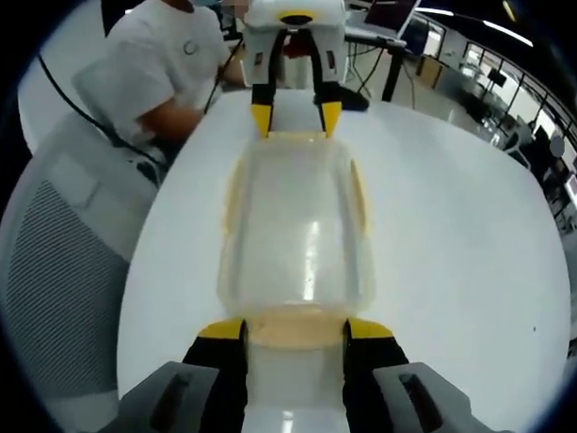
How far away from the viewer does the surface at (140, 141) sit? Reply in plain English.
Measured from the camera, the surface at (140, 141) is 42.6 cm away.
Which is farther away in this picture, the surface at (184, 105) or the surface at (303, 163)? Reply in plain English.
From the camera's viewpoint, the farther of the surface at (184, 105) and the surface at (303, 163) is the surface at (184, 105).
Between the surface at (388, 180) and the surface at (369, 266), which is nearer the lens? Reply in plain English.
Of the surface at (369, 266) and the surface at (388, 180), the shallower in depth is the surface at (369, 266).
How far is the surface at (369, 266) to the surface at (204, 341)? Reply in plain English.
The vector from the surface at (369, 266) to the surface at (204, 341) has a length of 14.3 cm.
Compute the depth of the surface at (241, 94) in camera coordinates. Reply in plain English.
The depth at the surface at (241, 94) is 35.6 cm.
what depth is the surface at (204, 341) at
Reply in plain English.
The surface at (204, 341) appears at a camera distance of 7.6 cm.
